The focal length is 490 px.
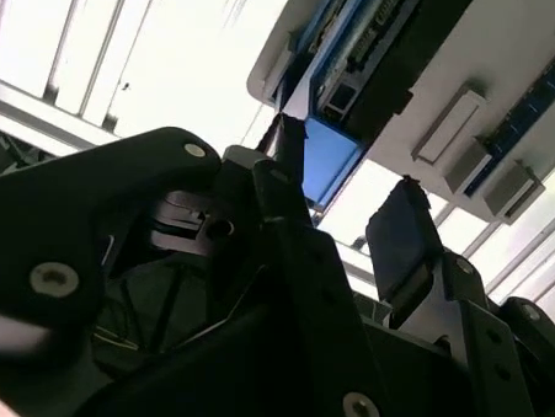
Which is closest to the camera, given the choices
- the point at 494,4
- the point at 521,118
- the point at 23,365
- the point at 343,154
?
the point at 23,365

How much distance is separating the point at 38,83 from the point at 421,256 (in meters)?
0.294

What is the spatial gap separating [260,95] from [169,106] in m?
0.064

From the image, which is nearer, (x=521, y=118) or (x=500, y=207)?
(x=521, y=118)

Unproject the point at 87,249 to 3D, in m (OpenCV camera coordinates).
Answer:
(-0.028, 0.006, 0.073)

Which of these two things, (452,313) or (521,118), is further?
(521,118)

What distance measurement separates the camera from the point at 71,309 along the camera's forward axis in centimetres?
6.4

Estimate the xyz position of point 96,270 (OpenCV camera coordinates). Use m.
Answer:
(-0.026, 0.009, 0.071)

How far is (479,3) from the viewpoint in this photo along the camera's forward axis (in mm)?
272

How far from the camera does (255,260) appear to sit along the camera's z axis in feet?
0.317

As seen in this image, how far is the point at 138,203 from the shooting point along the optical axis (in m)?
0.090

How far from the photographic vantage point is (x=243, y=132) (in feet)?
1.099

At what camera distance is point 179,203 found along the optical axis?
102 millimetres

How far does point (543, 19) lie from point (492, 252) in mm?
179

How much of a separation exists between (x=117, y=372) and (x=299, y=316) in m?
0.027

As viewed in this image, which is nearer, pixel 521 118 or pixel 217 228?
pixel 217 228

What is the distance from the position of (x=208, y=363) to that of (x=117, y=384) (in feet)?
0.042

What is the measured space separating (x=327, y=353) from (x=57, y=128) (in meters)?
0.323

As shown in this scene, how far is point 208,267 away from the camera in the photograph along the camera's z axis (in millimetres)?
107

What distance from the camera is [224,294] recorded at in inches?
3.98

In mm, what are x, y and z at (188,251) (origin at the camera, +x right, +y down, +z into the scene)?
(-19, 9, 107)

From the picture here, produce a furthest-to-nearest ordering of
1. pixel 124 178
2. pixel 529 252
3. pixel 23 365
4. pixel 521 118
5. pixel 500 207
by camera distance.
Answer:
pixel 529 252, pixel 500 207, pixel 521 118, pixel 124 178, pixel 23 365

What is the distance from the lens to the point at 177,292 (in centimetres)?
142.3
